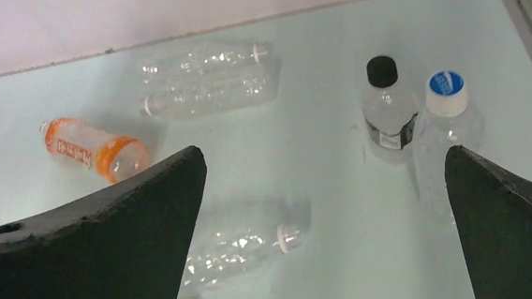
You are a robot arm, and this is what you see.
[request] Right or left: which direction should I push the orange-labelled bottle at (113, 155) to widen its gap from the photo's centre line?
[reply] Left.
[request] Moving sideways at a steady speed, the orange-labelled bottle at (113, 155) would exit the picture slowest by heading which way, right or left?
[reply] Right.
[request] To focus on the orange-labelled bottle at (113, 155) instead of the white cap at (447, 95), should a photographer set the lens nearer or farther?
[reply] Farther.
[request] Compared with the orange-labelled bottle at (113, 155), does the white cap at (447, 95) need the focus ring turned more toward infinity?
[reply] No.
